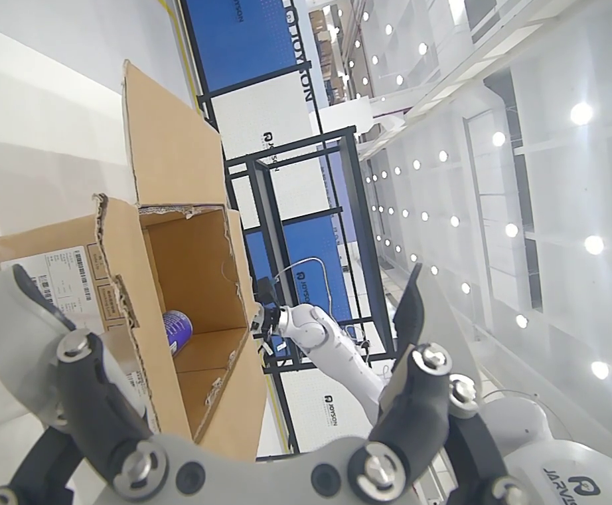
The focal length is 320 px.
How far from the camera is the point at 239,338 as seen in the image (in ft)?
1.695

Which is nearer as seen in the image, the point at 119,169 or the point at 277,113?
the point at 119,169

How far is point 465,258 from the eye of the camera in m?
5.801

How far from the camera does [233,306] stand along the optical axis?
56.6cm

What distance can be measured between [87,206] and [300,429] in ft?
11.060

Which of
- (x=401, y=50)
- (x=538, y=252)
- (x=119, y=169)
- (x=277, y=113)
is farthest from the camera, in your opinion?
(x=401, y=50)

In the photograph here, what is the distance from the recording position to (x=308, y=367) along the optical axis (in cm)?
119.9

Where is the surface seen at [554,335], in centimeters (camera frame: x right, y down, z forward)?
(338.1, 113.3, 463.9)

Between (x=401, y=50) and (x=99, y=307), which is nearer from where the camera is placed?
(x=99, y=307)

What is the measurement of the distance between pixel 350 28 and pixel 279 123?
154.83 inches

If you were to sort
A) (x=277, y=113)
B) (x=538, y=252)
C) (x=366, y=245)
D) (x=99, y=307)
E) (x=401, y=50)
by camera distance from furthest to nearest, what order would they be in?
(x=401, y=50)
(x=538, y=252)
(x=277, y=113)
(x=366, y=245)
(x=99, y=307)

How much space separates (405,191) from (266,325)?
254.80 inches

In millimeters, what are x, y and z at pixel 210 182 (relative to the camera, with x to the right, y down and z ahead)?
(-137, -101, 444)

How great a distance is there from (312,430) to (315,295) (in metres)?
1.358

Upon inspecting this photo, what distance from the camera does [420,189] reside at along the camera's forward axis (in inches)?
254.16

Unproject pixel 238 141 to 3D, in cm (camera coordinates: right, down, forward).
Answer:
(-67.3, -112.0, 313.9)

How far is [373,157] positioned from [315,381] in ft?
16.941

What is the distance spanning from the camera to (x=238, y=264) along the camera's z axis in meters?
0.570

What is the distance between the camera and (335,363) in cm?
81.1

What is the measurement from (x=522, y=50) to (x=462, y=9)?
950 millimetres

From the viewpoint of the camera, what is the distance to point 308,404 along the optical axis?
3.146 meters

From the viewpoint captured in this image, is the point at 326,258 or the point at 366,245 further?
the point at 326,258

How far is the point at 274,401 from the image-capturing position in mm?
3174
